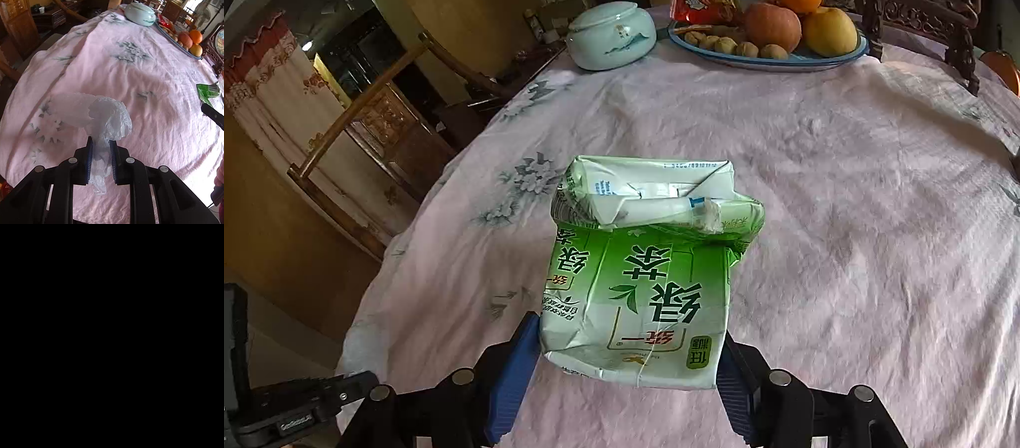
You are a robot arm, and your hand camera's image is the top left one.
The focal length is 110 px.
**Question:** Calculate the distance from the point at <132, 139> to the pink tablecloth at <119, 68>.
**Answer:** 14.7 centimeters.

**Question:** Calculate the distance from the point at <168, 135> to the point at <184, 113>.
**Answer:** 8.6 centimeters.

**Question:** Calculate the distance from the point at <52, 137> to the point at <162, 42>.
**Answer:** 46.3 centimeters.

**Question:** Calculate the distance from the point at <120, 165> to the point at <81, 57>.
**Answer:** 19.2 centimeters.

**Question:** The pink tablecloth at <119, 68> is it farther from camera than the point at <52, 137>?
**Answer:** Yes.

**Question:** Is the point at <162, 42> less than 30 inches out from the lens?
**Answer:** Yes.

